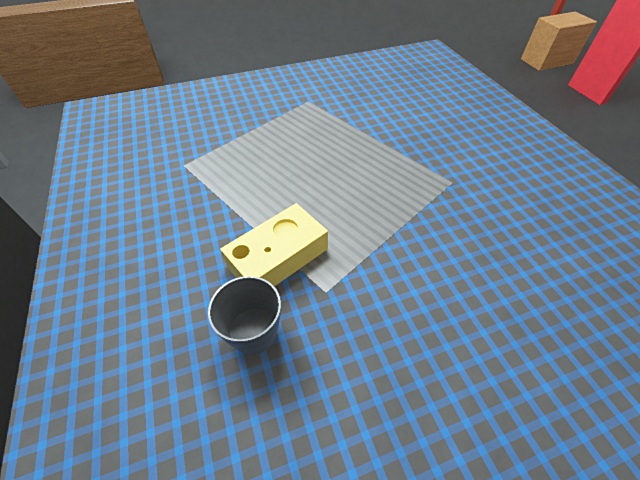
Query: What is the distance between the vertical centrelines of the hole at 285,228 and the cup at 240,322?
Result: 4.7 inches.
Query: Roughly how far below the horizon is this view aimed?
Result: 52°.
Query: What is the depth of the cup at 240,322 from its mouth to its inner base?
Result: 2.0 inches.
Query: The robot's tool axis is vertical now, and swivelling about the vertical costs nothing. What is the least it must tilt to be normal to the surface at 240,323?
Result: 1°.
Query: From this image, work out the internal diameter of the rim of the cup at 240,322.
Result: 2.5 inches.
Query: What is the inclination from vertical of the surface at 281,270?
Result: 0°.
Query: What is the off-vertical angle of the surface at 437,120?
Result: 90°.
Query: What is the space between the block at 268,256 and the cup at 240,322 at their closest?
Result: 0.3 inches.
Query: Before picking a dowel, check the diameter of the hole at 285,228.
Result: 1.2 inches.
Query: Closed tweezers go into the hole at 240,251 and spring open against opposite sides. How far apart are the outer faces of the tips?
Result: 0.8 inches.
